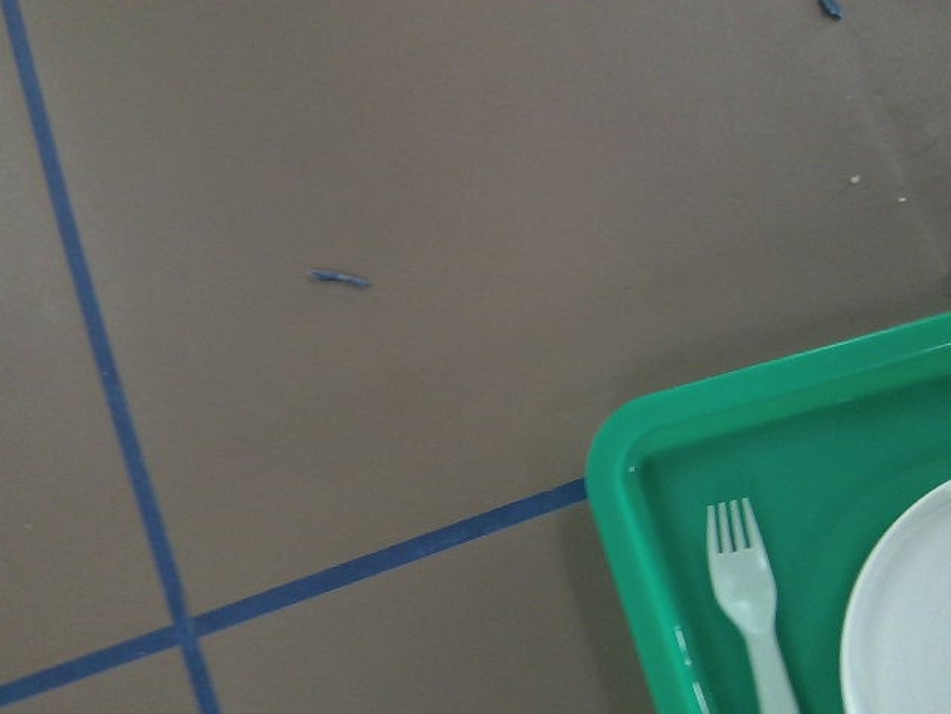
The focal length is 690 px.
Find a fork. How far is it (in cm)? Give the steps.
Pixel: (740, 573)
Edges: (729, 615), (776, 603)
Size in the image = √((776 - 729)² + (615 - 603)²) = 49 px
Physical size ≈ 2.1 cm
Depth = focal length × physical size / size in the image = 690 × 2.1 / 49 = 29.6 cm
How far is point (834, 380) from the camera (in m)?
0.284
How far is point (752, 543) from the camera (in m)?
0.306
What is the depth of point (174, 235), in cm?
35.9
